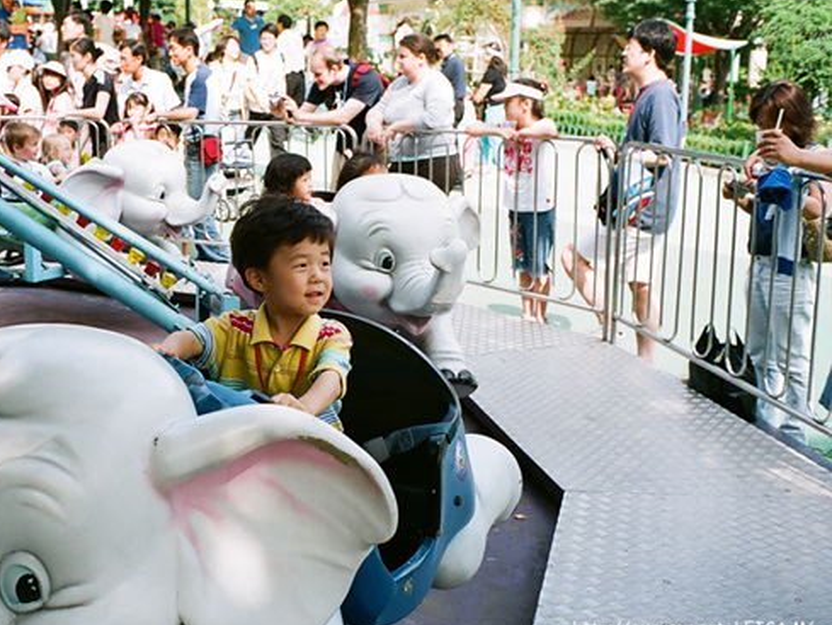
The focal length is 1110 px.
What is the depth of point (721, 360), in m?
4.488
